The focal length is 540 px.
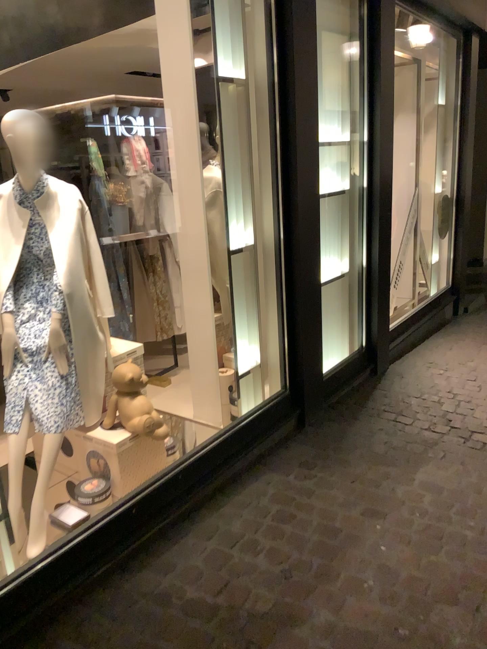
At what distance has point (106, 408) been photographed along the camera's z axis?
2588mm

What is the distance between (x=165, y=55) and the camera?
291 centimetres

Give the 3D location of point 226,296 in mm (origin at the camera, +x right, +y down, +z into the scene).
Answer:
(-102, -127, 3295)

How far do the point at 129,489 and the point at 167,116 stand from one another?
2.01 meters

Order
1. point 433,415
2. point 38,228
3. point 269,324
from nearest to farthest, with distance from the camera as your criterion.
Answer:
point 38,228 → point 269,324 → point 433,415

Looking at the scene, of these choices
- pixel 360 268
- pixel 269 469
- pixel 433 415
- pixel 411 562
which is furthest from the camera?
pixel 360 268

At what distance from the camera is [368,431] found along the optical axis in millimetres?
2967

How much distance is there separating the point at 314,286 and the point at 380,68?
1.49m

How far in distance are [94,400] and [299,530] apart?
1.12m

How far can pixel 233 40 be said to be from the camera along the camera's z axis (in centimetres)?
266

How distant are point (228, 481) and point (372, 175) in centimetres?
214

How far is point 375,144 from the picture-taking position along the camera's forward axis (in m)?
3.39

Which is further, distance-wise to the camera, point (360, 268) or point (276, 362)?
point (360, 268)

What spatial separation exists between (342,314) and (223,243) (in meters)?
0.91

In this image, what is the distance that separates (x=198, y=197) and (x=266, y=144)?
2.14 feet

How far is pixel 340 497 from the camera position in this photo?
2.34 m

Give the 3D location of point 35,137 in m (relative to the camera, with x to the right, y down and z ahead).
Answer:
(-0.90, -0.78, 2.33)

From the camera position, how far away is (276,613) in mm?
1716

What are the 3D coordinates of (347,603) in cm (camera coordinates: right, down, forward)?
(34, 93, 175)

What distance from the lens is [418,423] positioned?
9.98 ft

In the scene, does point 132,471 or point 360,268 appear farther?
point 360,268

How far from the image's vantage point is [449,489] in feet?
7.81

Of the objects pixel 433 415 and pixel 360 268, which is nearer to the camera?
pixel 433 415
